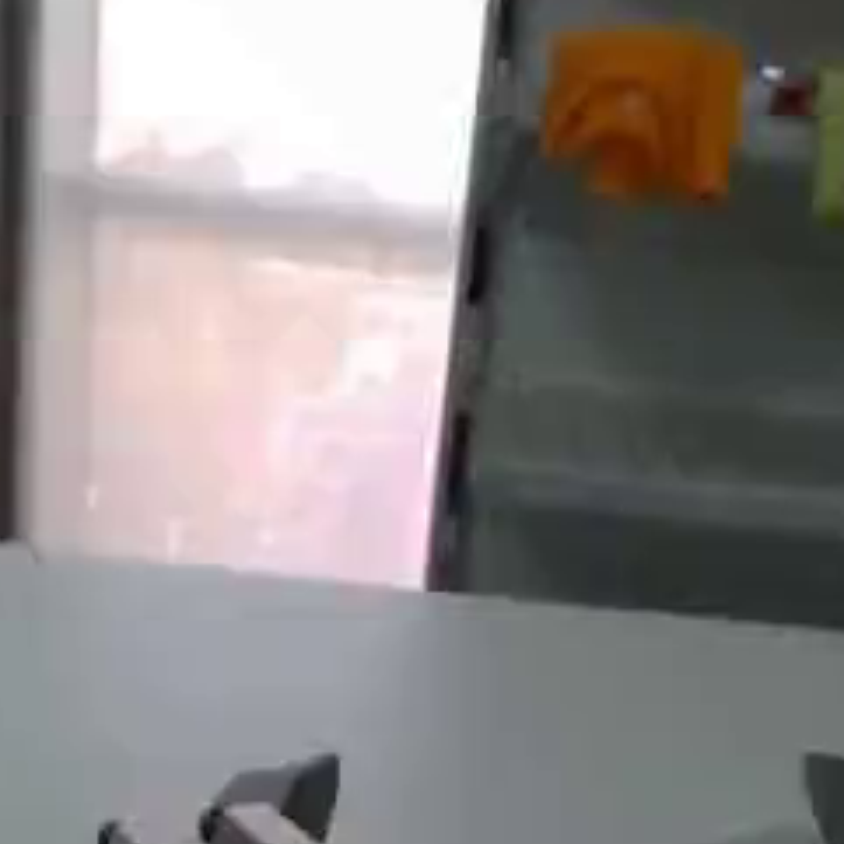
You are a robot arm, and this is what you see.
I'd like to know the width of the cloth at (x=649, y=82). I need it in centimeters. around 18.5 cm
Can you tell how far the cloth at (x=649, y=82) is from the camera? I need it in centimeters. around 107.2 cm
